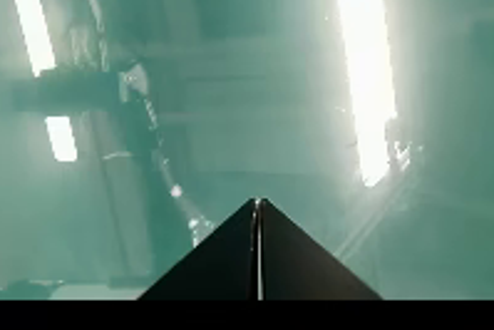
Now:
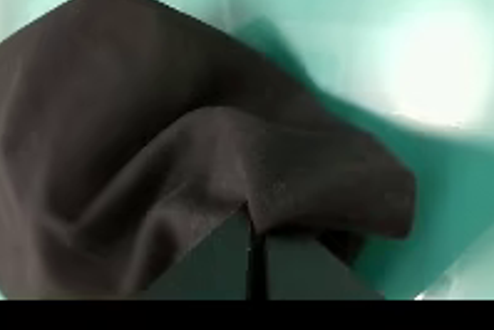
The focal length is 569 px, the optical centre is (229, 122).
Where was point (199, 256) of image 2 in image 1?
on the gripper
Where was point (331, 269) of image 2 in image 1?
on the gripper
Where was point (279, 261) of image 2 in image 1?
on the gripper
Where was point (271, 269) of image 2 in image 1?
on the gripper
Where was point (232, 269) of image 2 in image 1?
on the gripper
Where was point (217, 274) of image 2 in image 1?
on the gripper
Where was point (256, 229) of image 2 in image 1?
on the gripper
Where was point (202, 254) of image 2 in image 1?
on the gripper
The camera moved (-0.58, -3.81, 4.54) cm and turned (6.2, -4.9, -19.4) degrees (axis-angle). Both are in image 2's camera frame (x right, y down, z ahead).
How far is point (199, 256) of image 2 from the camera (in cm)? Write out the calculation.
Match in image 1: it moves with the camera, so can't triangulate
Estimated depth ~ 12.5 cm
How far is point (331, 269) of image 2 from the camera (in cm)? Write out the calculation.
Match in image 1: it moves with the camera, so can't triangulate
Estimated depth ~ 11.8 cm
